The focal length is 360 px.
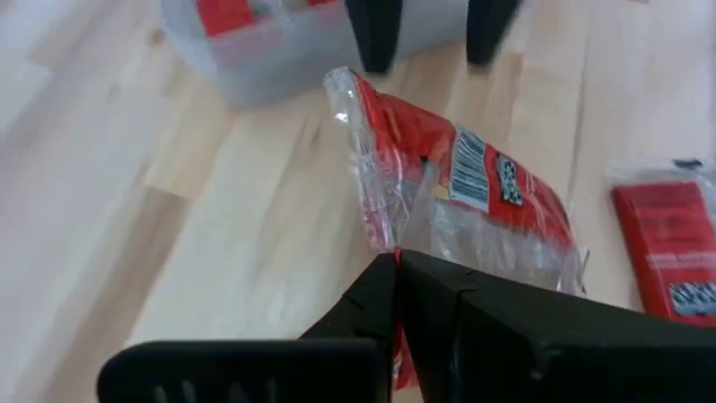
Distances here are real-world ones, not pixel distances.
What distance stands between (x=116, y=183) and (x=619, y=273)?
0.317m

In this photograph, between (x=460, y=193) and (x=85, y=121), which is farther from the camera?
(x=85, y=121)

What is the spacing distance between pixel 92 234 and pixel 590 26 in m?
0.383

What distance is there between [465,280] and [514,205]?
0.100 metres

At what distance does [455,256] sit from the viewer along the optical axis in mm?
135

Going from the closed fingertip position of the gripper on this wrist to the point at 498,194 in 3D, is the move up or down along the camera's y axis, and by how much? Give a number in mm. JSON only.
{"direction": "up", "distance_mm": 24}

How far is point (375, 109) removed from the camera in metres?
0.132

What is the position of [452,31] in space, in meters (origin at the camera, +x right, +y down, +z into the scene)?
(0.066, -0.125, 0.260)

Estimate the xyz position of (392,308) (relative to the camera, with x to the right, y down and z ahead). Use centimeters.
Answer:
(0.6, 2.0, 7.0)

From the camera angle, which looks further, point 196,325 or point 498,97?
point 498,97

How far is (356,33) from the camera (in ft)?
0.537

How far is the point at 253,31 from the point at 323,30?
4.0 centimetres

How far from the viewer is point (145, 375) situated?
37 mm

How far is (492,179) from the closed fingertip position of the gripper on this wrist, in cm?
7.4

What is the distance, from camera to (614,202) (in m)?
0.233

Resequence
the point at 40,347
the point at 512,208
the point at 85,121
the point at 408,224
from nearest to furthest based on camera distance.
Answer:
the point at 408,224
the point at 512,208
the point at 40,347
the point at 85,121

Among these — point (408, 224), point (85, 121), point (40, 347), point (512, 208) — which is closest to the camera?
point (408, 224)

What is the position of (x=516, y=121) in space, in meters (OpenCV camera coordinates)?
(0.108, -0.058, 0.251)

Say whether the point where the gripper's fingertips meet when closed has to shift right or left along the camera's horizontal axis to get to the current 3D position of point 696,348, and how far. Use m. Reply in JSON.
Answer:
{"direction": "right", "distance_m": 0.023}

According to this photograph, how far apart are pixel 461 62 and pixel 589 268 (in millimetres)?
165

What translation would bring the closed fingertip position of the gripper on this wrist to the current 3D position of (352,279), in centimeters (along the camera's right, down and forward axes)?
(-1.5, 2.4, 10.3)

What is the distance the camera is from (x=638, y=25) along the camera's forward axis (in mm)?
283

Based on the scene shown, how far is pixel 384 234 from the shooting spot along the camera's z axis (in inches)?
4.76

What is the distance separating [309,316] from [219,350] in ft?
0.580

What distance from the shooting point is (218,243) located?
21.7cm

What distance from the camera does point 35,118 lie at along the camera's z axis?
0.240m

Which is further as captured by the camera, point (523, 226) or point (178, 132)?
point (178, 132)
